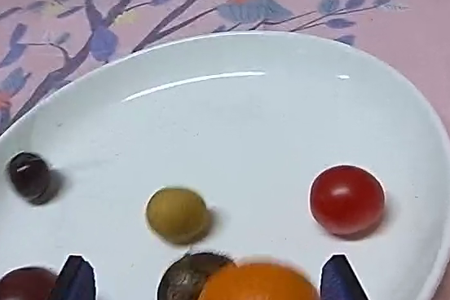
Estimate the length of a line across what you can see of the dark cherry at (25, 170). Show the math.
Real size ≈ 3.1 cm
Edges: (12, 157), (50, 195)
Size in the image = √((50 − 12)² + (195 − 157)²) = 54 px
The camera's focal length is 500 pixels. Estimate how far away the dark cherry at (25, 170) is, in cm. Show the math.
Depth = focal length × real size ÷ size in the image = 500 × 3.1 ÷ 54 = 28.7 cm
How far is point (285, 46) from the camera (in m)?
0.295
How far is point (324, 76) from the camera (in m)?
0.275
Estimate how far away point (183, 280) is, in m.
0.188
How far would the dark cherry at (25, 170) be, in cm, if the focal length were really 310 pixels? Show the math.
Depth = focal length × real size ÷ size in the image = 310 × 3.1 ÷ 54 = 17.8 cm
